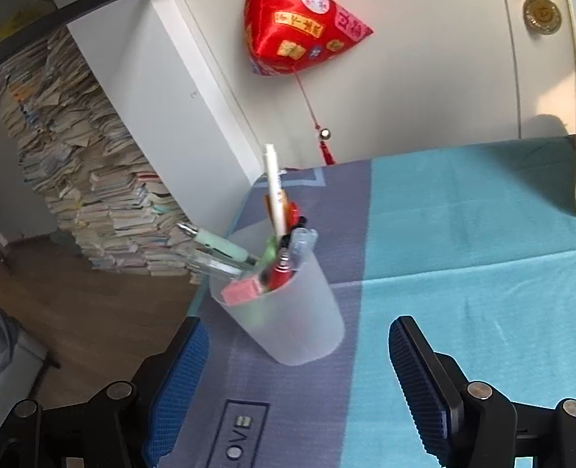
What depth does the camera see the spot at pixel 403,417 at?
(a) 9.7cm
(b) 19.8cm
b
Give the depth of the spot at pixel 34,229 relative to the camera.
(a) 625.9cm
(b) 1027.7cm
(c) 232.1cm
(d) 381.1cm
c
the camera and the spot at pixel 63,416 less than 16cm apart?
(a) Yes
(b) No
a
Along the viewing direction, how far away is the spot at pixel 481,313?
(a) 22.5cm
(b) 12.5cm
a
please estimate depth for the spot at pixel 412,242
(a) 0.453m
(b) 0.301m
b
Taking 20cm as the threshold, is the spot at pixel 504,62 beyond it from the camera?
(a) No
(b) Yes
b
